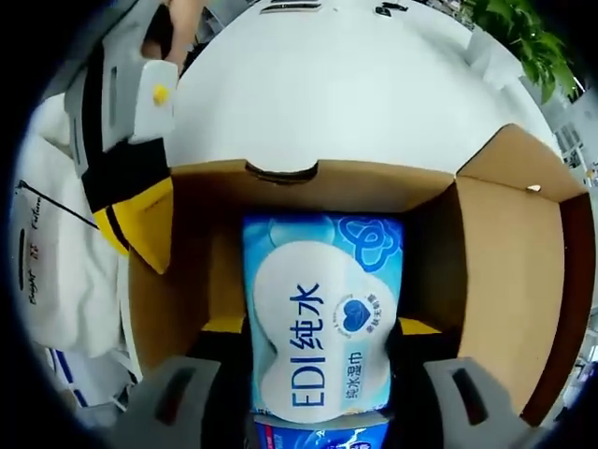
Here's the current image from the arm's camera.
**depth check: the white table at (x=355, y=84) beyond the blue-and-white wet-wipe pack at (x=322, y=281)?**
yes

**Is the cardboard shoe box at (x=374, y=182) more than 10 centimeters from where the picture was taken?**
no

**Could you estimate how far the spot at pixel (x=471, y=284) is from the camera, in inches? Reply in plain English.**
In camera coordinates, the spot at pixel (x=471, y=284) has a depth of 2.4 inches.

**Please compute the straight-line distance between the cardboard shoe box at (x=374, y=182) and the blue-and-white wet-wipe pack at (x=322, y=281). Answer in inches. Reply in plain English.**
The distance of the cardboard shoe box at (x=374, y=182) from the blue-and-white wet-wipe pack at (x=322, y=281) is about 2.0 inches.

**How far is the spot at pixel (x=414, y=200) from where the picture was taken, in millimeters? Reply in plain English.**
The spot at pixel (x=414, y=200) is at a depth of 90 millimeters.

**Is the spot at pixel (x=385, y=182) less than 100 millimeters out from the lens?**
yes

